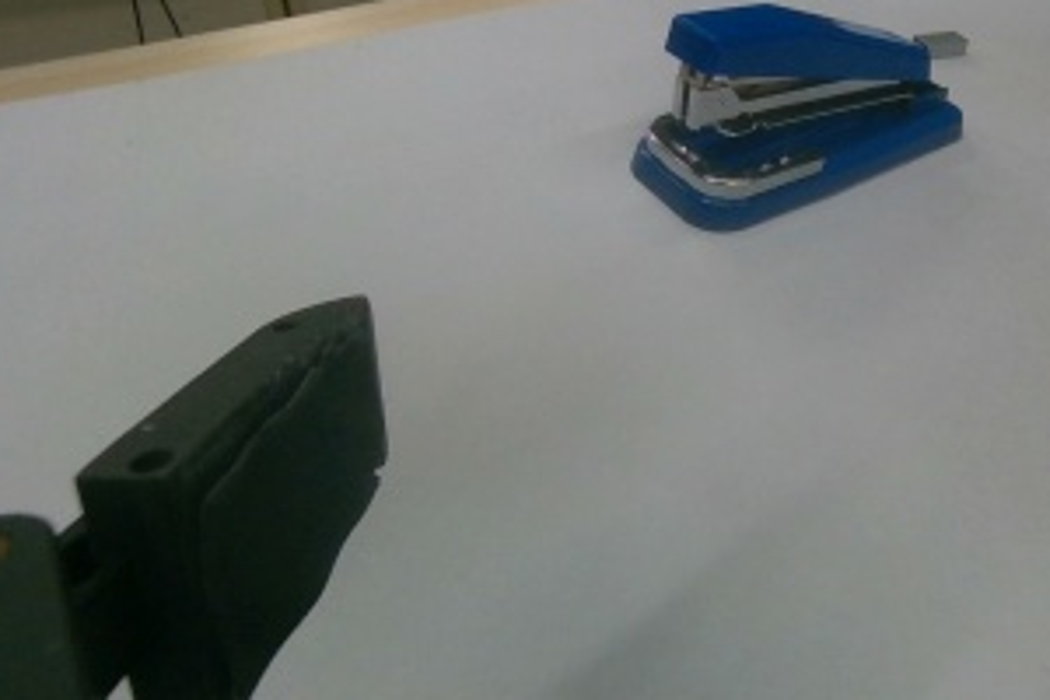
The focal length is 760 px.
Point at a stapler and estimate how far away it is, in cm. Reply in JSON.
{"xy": [806, 103], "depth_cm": 27.2}
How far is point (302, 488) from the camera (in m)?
0.074
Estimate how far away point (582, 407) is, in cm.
19.6
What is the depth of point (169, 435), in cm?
6.4
